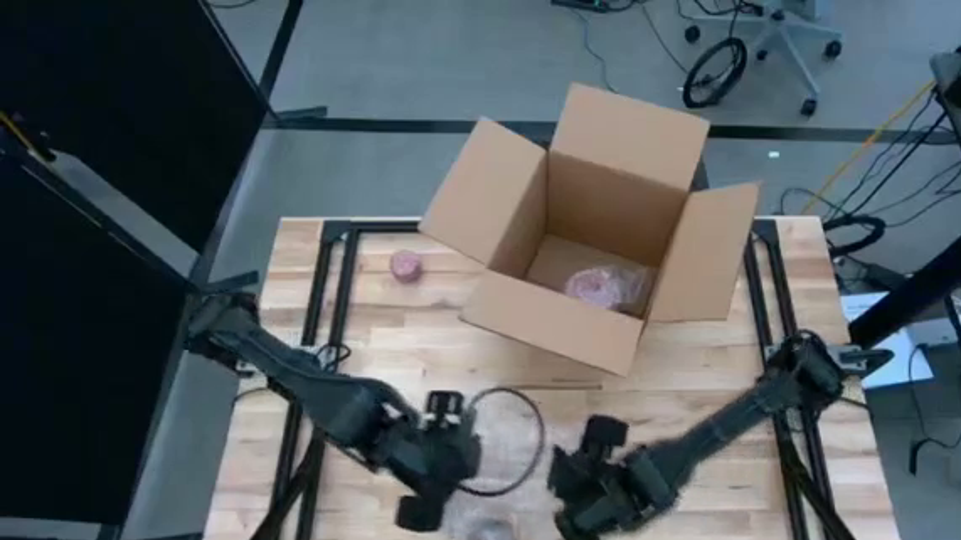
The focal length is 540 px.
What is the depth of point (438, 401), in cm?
75.0
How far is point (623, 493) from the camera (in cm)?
64.9
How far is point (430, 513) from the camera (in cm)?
68.3
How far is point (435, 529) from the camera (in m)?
0.685
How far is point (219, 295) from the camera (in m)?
0.682
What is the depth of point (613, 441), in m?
0.793
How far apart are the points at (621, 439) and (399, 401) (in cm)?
35.1
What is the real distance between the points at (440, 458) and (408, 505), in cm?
15.7
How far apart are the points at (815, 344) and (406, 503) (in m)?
0.564
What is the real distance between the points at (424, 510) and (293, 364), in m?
0.249
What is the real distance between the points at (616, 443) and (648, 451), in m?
0.171
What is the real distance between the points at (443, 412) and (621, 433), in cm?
26.6
